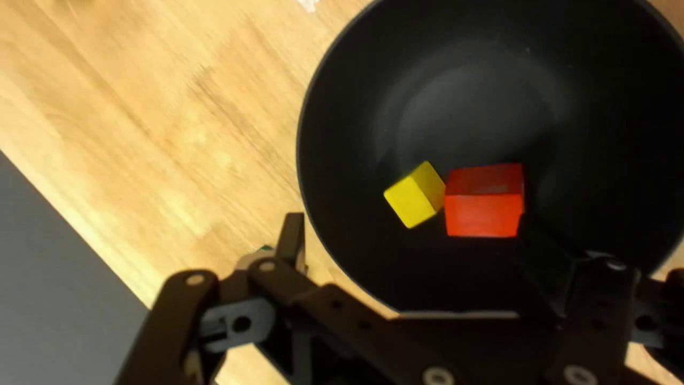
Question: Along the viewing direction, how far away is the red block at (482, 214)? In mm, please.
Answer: I'd estimate 208 mm.

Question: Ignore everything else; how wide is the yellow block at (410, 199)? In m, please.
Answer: I'd say 0.034 m.

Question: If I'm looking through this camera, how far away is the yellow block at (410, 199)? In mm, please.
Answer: I'd say 231 mm.

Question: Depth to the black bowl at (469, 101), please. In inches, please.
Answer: 8.9 in from the camera.

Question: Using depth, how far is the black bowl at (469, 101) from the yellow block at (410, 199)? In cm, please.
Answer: I get 6.6 cm.

